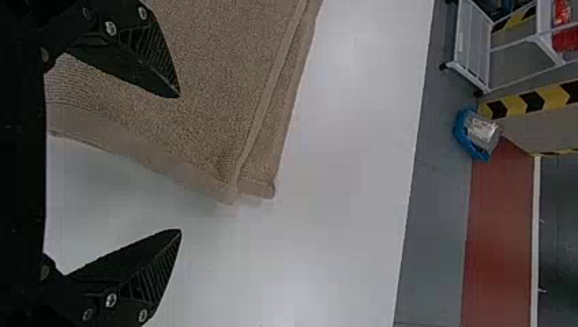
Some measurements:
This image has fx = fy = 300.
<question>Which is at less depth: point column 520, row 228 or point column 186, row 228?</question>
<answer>Point column 186, row 228 is closest.</answer>
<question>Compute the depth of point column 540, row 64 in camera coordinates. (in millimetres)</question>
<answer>Around 1716 millimetres.</answer>
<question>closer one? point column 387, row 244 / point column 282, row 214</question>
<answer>Going with point column 282, row 214.</answer>
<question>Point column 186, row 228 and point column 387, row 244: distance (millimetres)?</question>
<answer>Roughly 218 millimetres in a straight line.</answer>
